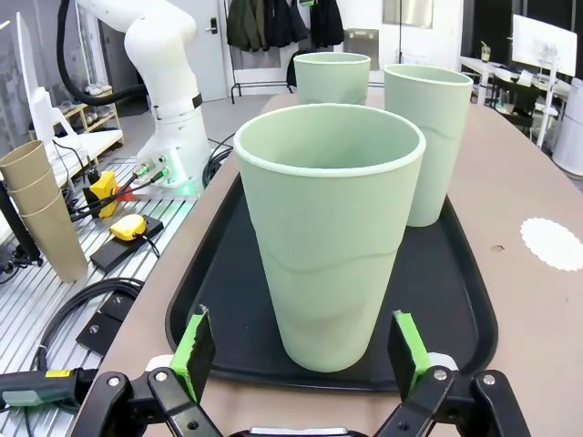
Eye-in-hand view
Out of the spot at (x=226, y=46) and the spot at (x=281, y=264), which one is the farther away? -> spot at (x=226, y=46)
In this image, is the spot at (x=574, y=171) over 1000 mm away from the camera? (Y/N) -> Y
i need the depth for the spot at (x=425, y=204)
(in mm) Number only. -> 319
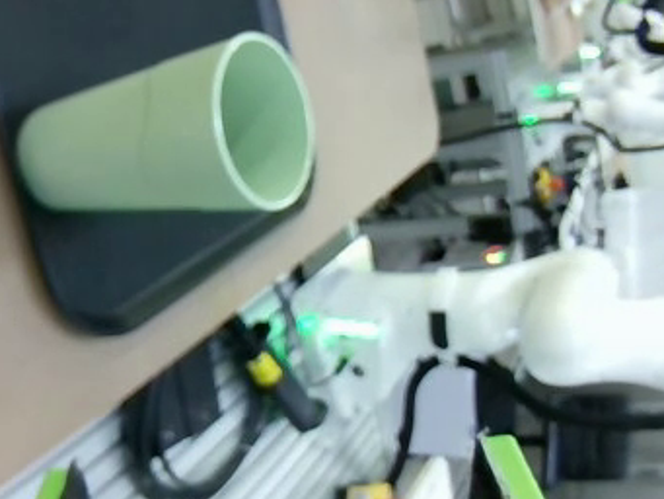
Out of the spot at (x=396, y=441) and the spot at (x=446, y=88), which one is the farther away? -> spot at (x=446, y=88)
In this image, is the spot at (x=590, y=180) over 5900 mm away from the camera? (Y/N) -> N
i need the depth for the spot at (x=435, y=496)
(in mm) Number only. -> 1205
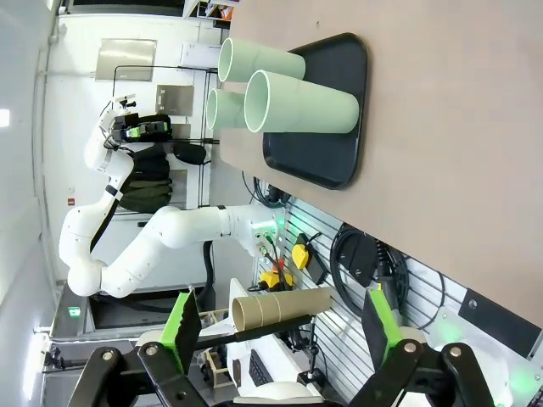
Out of the spot at (x=430, y=125) and the spot at (x=109, y=98), which one is the farther away? -> spot at (x=109, y=98)
In this image, is the spot at (x=79, y=101) over 7000 mm away from the camera? (Y/N) -> N
i need the depth for the spot at (x=86, y=237)
(in mm) Number only. -> 846
